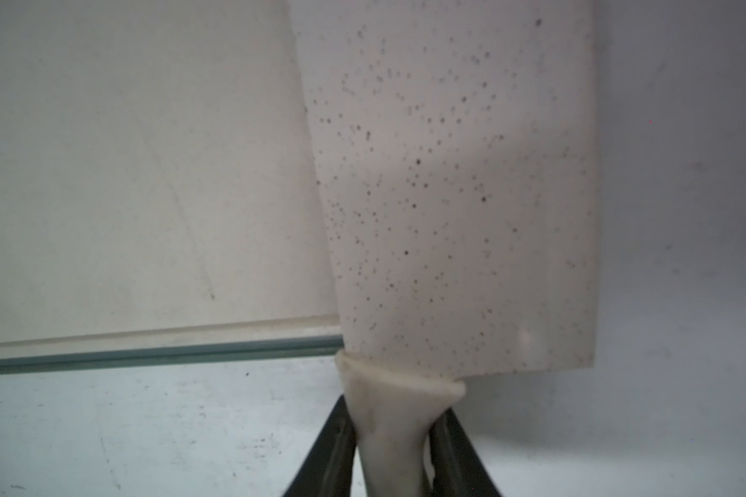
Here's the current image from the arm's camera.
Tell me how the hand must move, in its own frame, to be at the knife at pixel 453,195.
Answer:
right: 1.6 cm, up: 6.8 cm, forward: 0.5 cm
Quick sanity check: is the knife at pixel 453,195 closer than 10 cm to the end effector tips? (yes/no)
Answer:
yes
